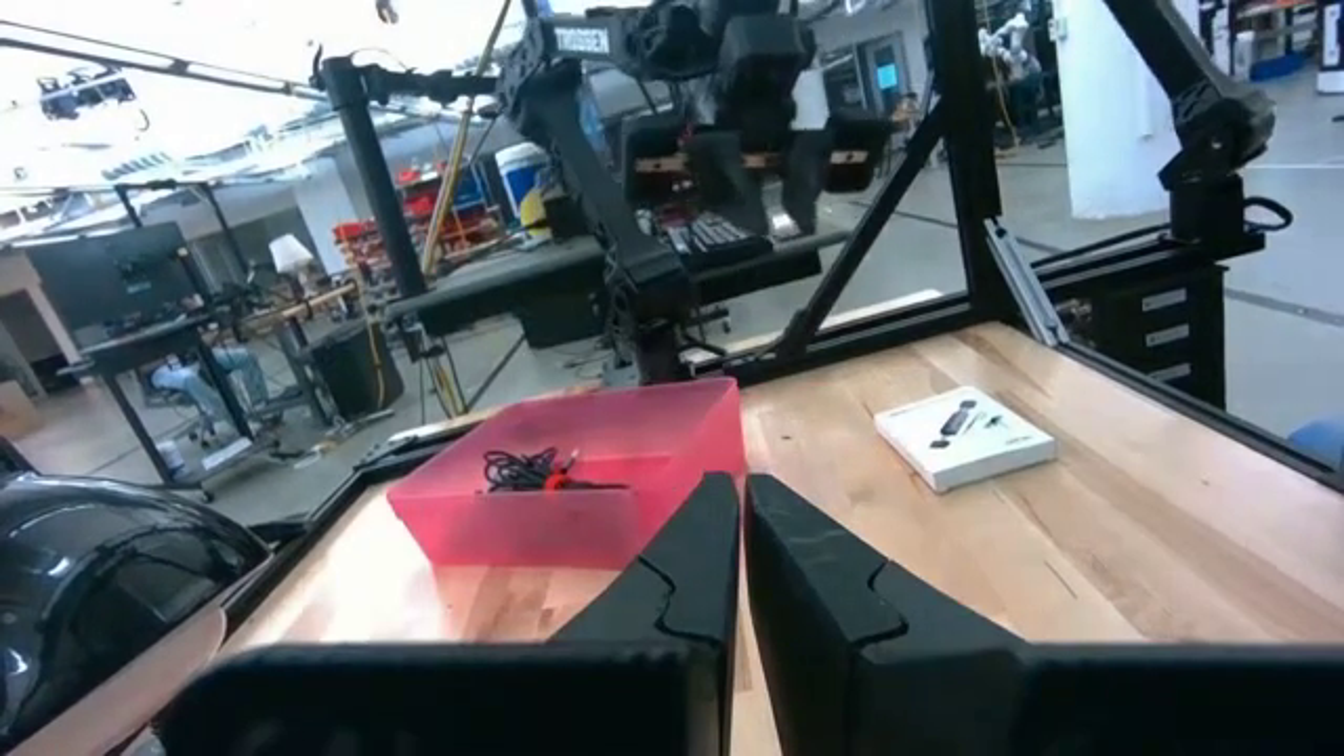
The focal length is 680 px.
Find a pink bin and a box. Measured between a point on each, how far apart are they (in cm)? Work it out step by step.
Pink bin: pixel (656, 433), depth ~ 62.7 cm
Box: pixel (962, 439), depth ~ 47.6 cm
Gap across the image ~ 22.0 cm
Depth gap = 62.7 - 47.6 = 15.1 cm
Straight-line distance = sqrt(gap across the image**2 + depth gap**2) = sqrt(22.0**2 + 15.1**2) = 26.7 cm
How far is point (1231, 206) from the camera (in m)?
0.700
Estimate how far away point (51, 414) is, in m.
4.255
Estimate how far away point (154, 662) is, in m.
0.239
